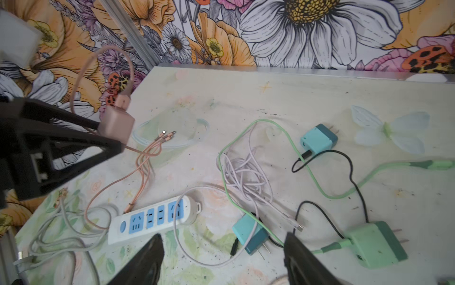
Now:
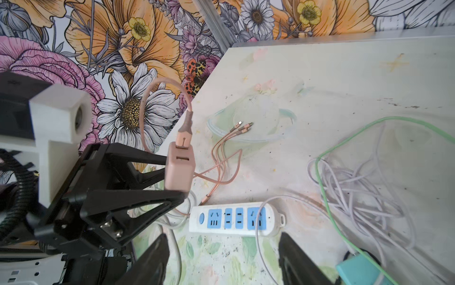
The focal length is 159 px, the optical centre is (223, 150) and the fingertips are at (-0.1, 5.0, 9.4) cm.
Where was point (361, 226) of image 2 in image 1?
[247, 195]
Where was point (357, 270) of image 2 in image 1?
[243, 224]
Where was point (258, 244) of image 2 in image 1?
[176, 233]
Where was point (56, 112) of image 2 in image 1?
out of view
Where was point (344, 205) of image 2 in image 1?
[238, 184]
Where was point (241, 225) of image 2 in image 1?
[162, 220]
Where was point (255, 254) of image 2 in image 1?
[177, 244]
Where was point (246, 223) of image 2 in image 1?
[166, 217]
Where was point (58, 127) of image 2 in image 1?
out of view
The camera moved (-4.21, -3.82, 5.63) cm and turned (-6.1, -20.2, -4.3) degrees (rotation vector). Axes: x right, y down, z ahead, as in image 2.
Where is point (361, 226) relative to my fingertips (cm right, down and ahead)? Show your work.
Same point in image 1: (247, 195)
Lens distortion: small
With the camera's turn undone = (247, 195) rotated by (6.1, 20.2, 4.3) degrees = (305, 185)
Shift in x = 305 − 361 = -56 px
Pixels from centre = 305 − 223 = 82 px
Depth = (focal length × move right − pixels from centre × move ahead) ÷ shift = (159 × (-4.21) − 82 × 5.63) ÷ (-56) = (-669.39 − 461.66) ÷ (-56) = -1131.05 ÷ (-56) = 20.2 cm
Right of the camera ≈ 17.7 cm
Down from the camera ≈ 8.9 cm
From the fingertips = (right, down, depth) − fingertips = (17.7, 8.9, 20.2) − (-0.1, 5.0, 9.4) = (17.8, 3.9, 10.8) cm
Between the fingers? no
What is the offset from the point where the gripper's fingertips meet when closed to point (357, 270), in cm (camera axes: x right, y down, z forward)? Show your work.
Same point in image 1: (243, 224)
Lens distortion: small
With the camera's turn undone = (243, 224) rotated by (6.1, 20.2, 4.3) degrees = (297, 214)
Shift in x = 297 − 357 = -60 px
Pixels from centre = 297 − 223 = 74 px
Depth = (focal length × move right − pixels from centre × move ahead) ÷ shift = (159 × (-4.21) − 74 × 5.63) ÷ (-60) = (-669.39 − 416.62) ÷ (-60) = -1086.01 ÷ (-60) = 18.1 cm
Right of the camera ≈ 15.4 cm
Down from the camera ≈ 12.7 cm
From the fingertips = (right, down, depth) − fingertips = (15.4, 12.7, 18.1) − (-0.1, 5.0, 9.4) = (15.5, 7.7, 8.7) cm
Between the fingers? no
